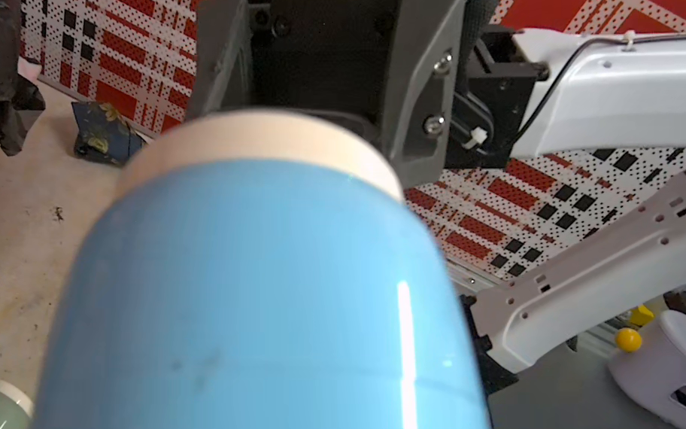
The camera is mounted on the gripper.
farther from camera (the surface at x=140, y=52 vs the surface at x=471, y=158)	The surface at x=140, y=52.
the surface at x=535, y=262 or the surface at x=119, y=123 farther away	The surface at x=535, y=262.
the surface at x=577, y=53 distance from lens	332 mm.
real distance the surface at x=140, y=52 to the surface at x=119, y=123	153 mm.
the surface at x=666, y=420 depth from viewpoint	810 mm.
